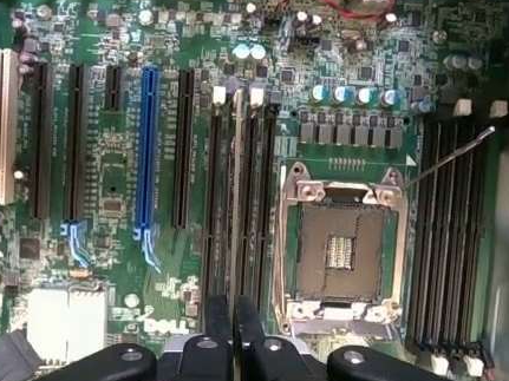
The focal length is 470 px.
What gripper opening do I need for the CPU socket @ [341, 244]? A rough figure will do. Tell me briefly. 0.08 meters, roughly.
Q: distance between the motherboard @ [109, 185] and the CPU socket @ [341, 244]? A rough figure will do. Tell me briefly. Close to 0.14 meters.
